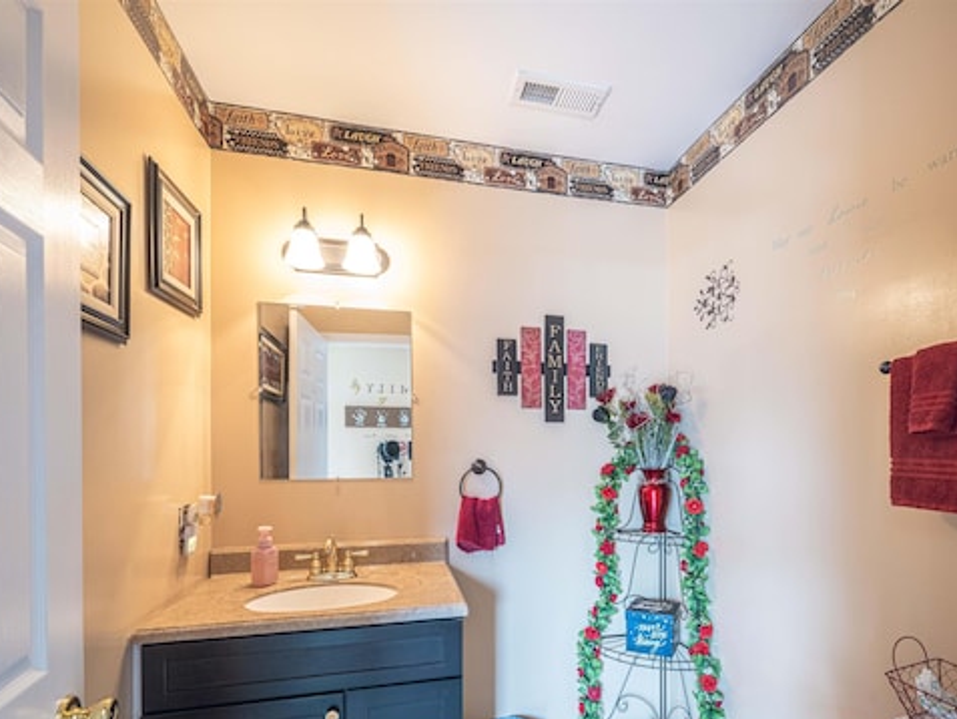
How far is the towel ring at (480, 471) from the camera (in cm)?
207.0
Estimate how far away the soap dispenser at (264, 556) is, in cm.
172.0
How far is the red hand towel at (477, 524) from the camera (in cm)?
198.2
